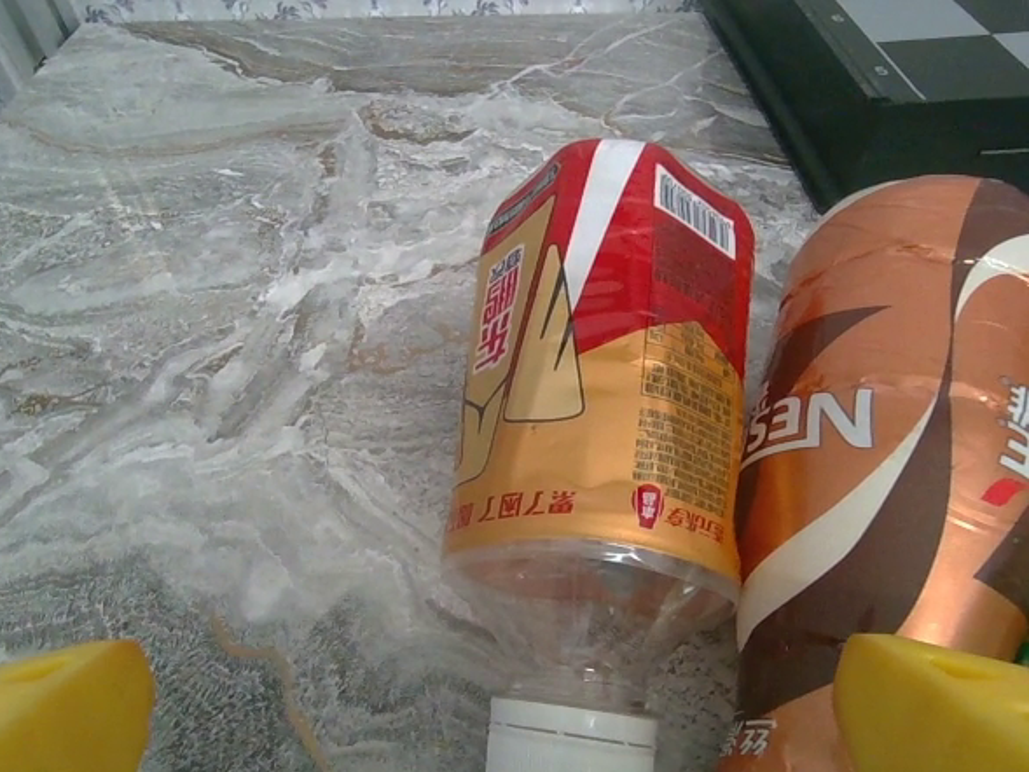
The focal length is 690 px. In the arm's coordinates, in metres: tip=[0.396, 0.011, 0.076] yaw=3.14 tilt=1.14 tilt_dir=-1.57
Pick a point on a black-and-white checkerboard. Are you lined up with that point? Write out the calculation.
Black-and-white checkerboard: at (949, 48)
Going straight down, the gripper lands at: (492, 745)
Offset right in the image ~ 0.158 m
Offset up in the image ~ 0.211 m
Image right, in the arm's axes = (cos(yaw), sin(yaw)) = (cos(3.14), sin(3.14)) = (-1.000, 0.002)
Image up, in the arm's axes = (-sin(yaw), cos(yaw)) = (-0.002, -1.000)
Move = offset right * image right + offset up * image up = 0.158 * (-1.000, 0.002) + 0.211 * (-0.002, -1.000) = (-0.158, -0.211) m
Goal = tip + move = (0.396, 0.011) + (-0.158, -0.211) = (0.238, -0.200) m
Length of the move = sqrt((-0.158)**2 + (-0.211)**2) = 0.264 m
Lined up (within 0.02 m)? 0.264 >= 0.02, so no
